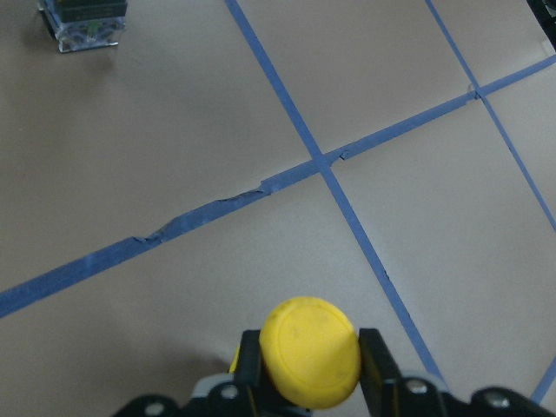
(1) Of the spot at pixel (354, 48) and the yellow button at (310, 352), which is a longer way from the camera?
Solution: spot at pixel (354, 48)
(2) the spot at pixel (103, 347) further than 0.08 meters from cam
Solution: yes
